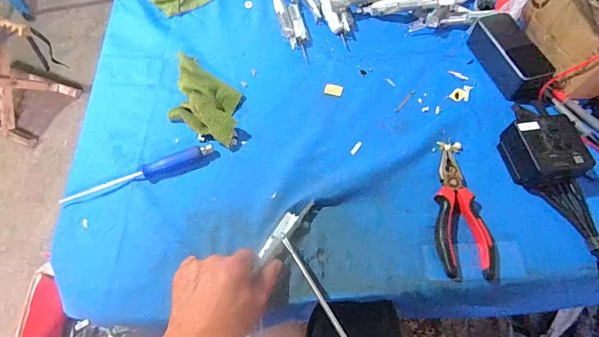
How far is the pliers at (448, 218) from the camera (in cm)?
42.1
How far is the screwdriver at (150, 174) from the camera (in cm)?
44.6
